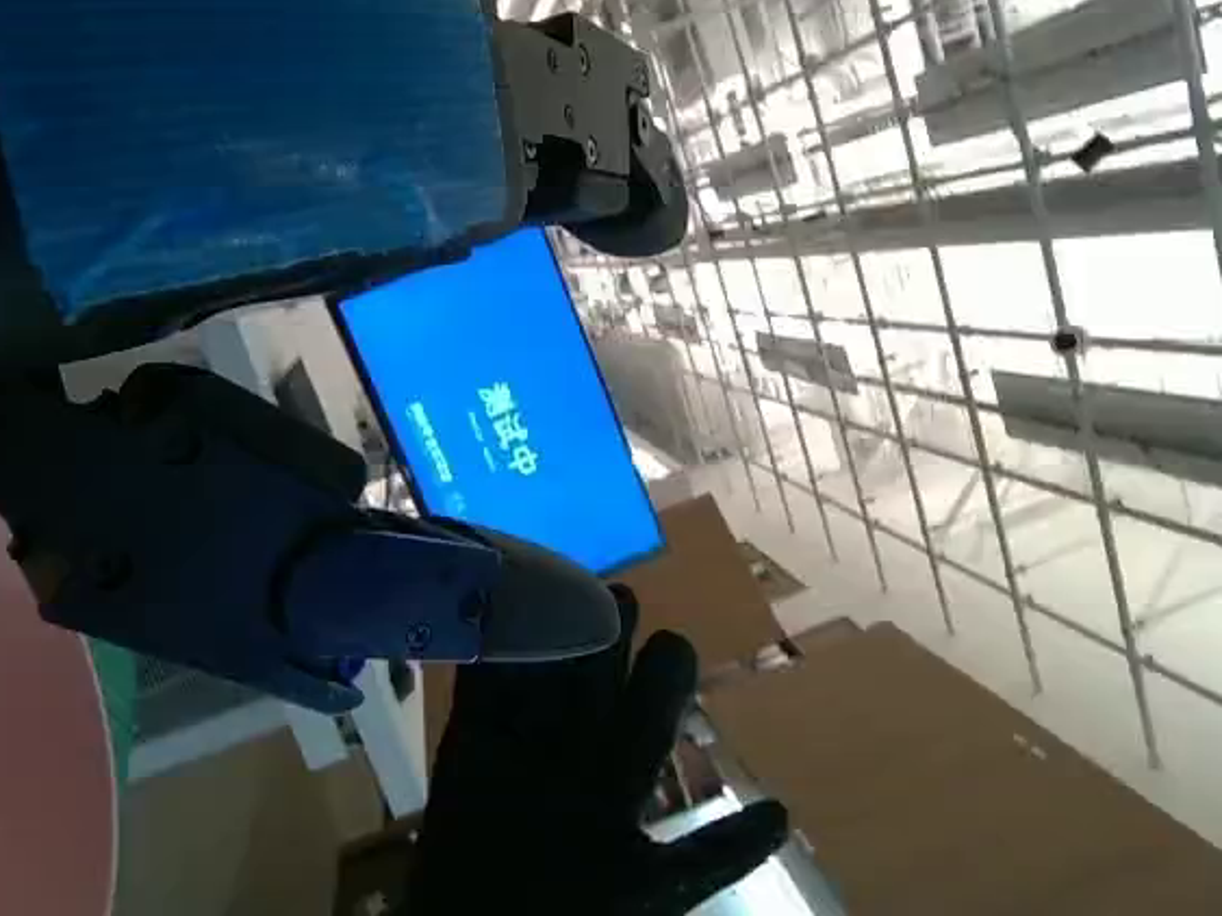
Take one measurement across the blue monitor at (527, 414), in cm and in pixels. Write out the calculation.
True span ≈ 32.5 cm
Opposite edges: (404, 463), (602, 385)
Apparent span = √((602 − 404)² + (463 − 385)²) = 213 px
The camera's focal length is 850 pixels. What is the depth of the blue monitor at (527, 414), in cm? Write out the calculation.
Distance = focal length × true span / apparent span = 850 × 32.5 / 213 = 129.7 cm
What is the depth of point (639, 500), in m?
1.35
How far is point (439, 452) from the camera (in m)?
1.29
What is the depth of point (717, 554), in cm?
382.3
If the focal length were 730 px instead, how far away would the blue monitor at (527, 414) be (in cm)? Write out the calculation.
Distance = focal length × true span / apparent span = 730 × 32.5 / 213 = 111.4 cm
